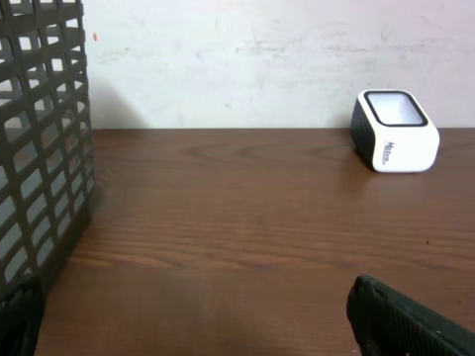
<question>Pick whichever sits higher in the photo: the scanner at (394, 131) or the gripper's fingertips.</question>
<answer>The scanner at (394, 131) is higher in the photo.</answer>
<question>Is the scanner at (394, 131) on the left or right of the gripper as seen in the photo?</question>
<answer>Right, I think.</answer>
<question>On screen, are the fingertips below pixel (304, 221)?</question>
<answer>Yes.</answer>
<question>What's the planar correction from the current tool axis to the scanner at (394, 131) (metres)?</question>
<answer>Move the gripper 0.271 metres right and 0.060 metres down.</answer>
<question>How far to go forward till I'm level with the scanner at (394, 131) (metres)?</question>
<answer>Looks like 0.347 metres.</answer>
